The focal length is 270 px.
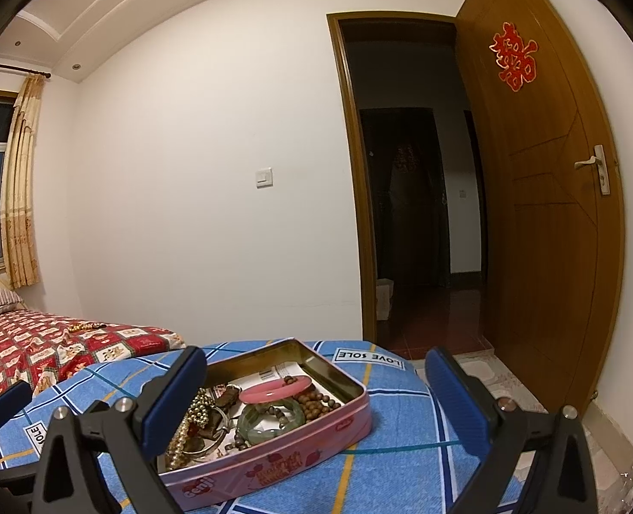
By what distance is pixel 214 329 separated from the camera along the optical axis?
1.429 meters

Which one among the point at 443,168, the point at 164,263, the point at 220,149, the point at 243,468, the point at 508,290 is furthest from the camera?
the point at 443,168

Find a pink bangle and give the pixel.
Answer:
(274, 391)

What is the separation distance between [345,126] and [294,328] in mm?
1072

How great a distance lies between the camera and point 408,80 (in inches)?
96.08

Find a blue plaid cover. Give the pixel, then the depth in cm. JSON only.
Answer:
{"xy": [390, 479], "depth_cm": 13.5}

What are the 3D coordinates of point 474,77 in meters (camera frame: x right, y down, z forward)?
(0.882, -1.024, 1.021)

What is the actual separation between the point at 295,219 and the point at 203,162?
2.028 feet

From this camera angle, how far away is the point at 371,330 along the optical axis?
131.2 centimetres

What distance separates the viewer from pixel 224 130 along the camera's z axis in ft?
4.097

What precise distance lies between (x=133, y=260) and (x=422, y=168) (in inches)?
110.14

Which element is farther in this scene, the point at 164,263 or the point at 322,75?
the point at 164,263

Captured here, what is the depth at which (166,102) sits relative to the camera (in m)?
1.261

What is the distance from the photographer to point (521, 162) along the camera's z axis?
83.7cm

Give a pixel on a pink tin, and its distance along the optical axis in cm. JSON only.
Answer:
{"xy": [278, 466], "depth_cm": 14.2}

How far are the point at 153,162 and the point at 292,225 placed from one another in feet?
3.258

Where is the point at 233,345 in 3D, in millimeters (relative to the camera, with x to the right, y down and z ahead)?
(-130, 137, 380)

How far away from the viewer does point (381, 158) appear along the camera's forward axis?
2629 millimetres

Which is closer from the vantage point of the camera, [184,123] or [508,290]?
[508,290]

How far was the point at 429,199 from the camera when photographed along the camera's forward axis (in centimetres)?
263.2
